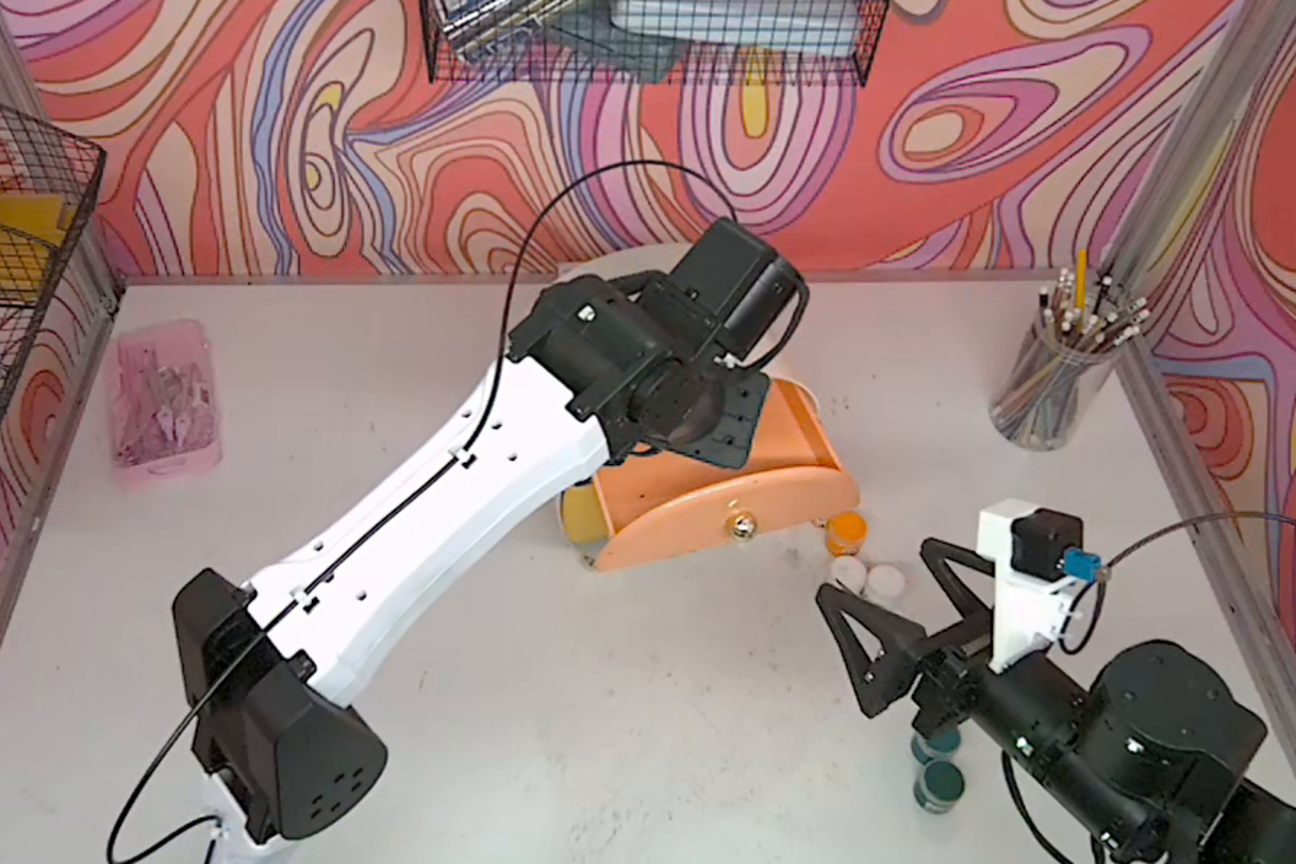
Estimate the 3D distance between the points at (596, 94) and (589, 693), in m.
0.592
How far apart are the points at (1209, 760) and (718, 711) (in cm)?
47.0
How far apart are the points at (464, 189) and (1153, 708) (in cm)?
85.6
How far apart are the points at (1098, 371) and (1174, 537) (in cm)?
49.4
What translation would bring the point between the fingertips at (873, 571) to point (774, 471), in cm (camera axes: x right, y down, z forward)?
-5.2, -6.0, 6.2
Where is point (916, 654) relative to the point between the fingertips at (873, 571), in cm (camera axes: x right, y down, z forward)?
-0.5, 2.8, -10.2
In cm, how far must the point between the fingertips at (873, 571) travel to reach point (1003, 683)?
11.3
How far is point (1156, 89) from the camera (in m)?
1.085
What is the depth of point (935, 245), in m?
1.244
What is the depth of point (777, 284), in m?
0.582
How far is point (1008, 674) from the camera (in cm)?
60.5
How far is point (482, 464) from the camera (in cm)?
50.1
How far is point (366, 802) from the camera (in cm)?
54.5
